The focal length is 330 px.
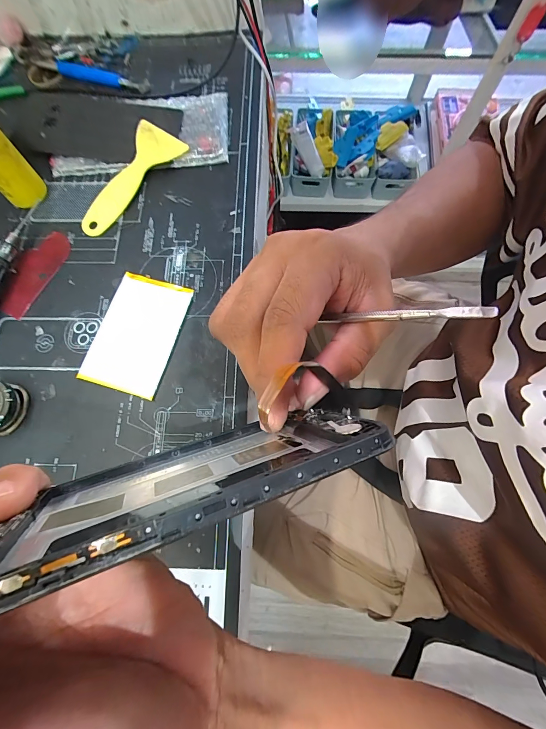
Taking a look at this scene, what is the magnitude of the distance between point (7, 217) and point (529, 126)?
0.459 meters

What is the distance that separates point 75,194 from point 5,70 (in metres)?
0.183

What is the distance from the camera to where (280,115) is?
2.886 ft

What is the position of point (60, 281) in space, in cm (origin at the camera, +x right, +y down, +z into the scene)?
(-18.7, -7.3, 29.0)

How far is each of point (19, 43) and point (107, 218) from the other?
25.2 centimetres

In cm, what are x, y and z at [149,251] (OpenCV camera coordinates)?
(-11.2, -10.3, 29.8)

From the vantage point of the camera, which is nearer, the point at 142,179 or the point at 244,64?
the point at 142,179

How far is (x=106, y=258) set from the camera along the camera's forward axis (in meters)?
0.296

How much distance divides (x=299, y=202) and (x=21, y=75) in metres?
0.648

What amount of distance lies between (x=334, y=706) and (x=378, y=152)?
1007 millimetres

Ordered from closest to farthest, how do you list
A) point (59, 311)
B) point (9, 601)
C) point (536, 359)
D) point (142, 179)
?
point (9, 601)
point (536, 359)
point (59, 311)
point (142, 179)

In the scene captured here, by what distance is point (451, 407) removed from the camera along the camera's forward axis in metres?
0.290

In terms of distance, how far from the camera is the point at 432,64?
0.627m

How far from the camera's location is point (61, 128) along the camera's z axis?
0.320 metres

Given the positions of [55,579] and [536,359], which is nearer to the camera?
[55,579]

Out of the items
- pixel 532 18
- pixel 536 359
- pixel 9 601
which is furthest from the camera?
pixel 532 18

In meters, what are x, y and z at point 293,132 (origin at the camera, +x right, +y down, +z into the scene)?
(0.053, -0.598, 0.848)

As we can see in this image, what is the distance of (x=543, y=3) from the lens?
500 millimetres

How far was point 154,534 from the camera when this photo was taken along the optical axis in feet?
0.267

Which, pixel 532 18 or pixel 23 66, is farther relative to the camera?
pixel 532 18

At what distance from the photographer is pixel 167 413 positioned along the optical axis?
25.7cm

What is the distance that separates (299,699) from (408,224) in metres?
0.280

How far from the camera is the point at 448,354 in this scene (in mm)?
324
